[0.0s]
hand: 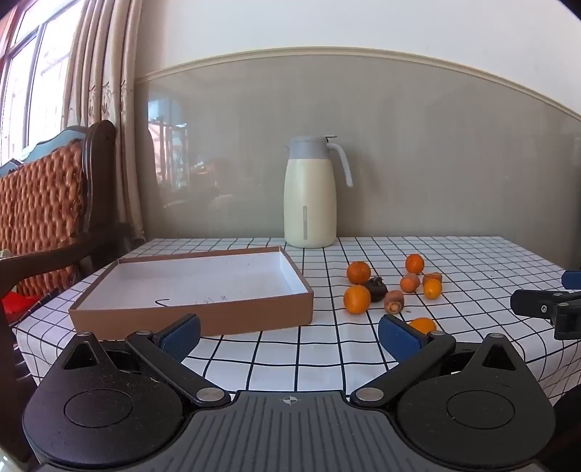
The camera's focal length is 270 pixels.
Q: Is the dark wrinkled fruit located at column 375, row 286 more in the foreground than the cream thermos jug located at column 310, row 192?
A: Yes
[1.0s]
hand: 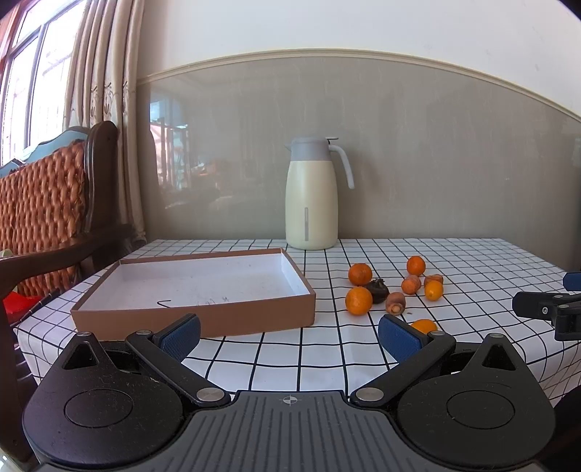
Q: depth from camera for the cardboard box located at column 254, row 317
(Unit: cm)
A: Around 32.5 cm
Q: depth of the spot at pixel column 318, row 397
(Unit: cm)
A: Around 6.0 cm
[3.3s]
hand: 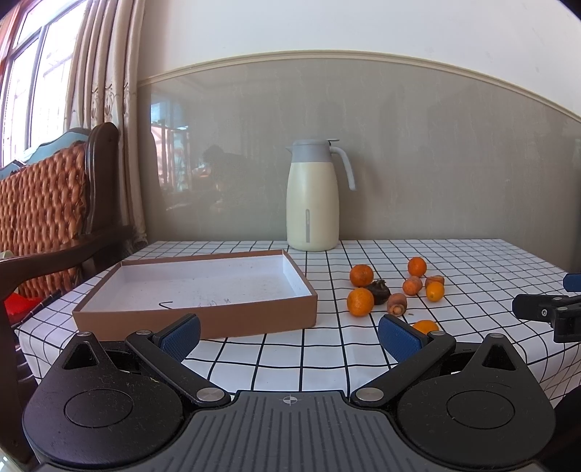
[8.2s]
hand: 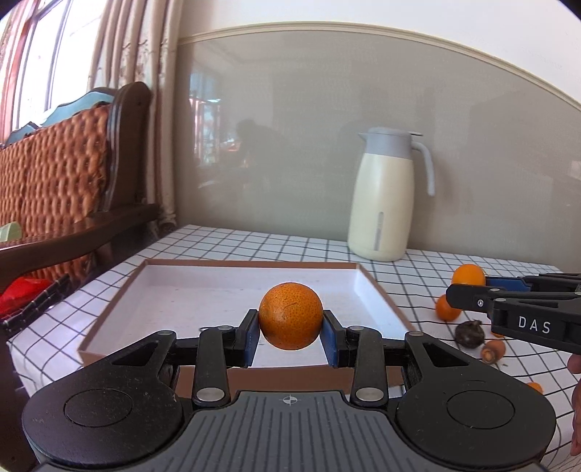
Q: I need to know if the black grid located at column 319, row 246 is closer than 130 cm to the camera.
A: Yes
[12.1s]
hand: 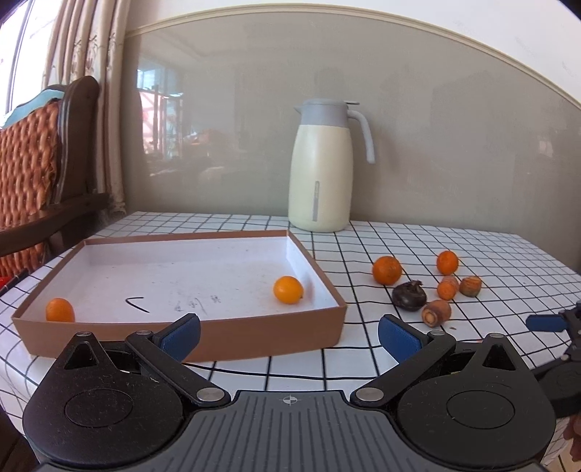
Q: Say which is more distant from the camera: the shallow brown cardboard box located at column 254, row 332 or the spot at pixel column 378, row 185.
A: The spot at pixel column 378, row 185
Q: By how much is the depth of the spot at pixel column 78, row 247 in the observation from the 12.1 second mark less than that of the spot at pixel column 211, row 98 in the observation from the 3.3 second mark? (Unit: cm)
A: 39.3 cm
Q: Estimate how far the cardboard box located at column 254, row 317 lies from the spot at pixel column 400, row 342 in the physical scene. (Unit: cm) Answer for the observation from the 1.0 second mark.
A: Around 23.7 cm
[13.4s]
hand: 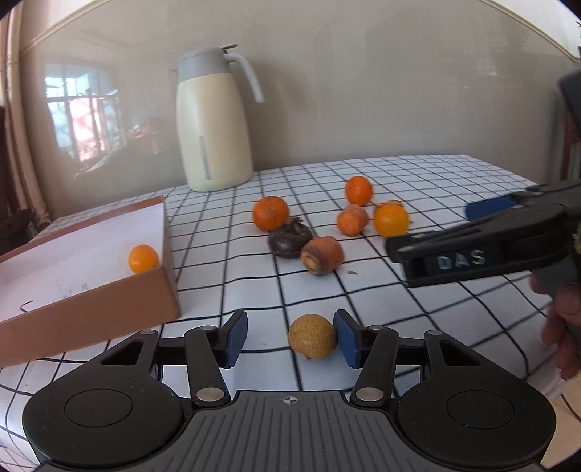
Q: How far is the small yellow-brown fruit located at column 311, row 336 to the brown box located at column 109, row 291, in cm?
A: Around 13.9 cm
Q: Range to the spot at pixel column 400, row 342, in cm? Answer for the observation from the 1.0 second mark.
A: Around 11.1 cm
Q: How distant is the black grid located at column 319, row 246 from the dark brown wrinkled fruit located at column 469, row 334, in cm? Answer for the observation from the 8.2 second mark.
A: Around 38.6 cm
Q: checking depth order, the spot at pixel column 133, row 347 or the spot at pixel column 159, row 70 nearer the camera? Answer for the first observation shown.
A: The spot at pixel column 133, row 347
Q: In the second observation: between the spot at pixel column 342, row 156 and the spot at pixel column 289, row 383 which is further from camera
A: The spot at pixel column 342, row 156
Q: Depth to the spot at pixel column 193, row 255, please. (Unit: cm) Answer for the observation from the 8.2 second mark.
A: Around 51.8 cm
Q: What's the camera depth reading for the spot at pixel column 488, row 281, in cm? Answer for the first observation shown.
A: Around 42.3 cm
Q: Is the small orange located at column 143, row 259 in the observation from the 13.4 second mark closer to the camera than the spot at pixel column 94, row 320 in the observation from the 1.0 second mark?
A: Yes
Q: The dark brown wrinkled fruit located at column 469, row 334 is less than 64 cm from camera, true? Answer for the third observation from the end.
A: Yes
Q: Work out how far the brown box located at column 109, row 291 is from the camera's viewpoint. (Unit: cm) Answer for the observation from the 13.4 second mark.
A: Around 15.7 cm
